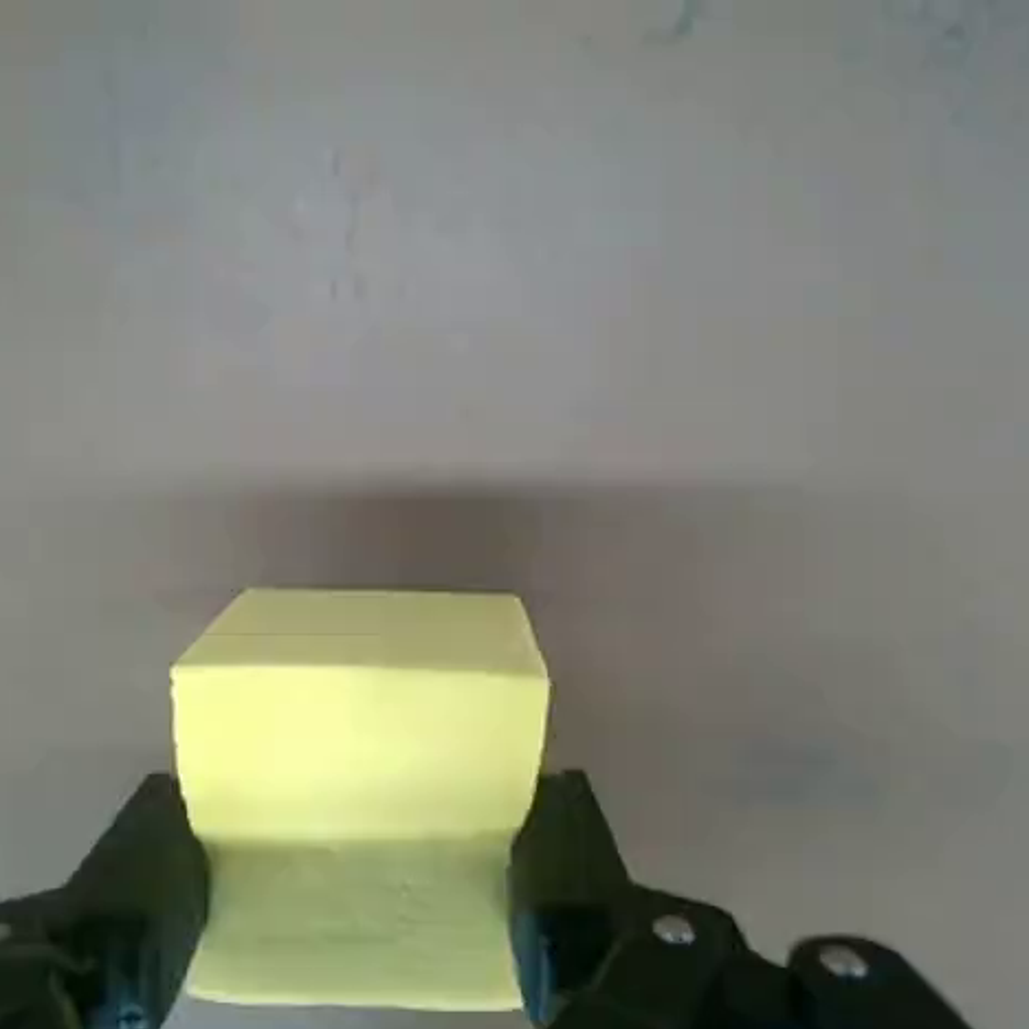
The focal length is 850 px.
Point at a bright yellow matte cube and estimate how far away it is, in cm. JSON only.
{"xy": [359, 726], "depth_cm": 12.5}
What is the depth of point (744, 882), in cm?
22.0
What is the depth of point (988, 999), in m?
0.226
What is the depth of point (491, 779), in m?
0.126
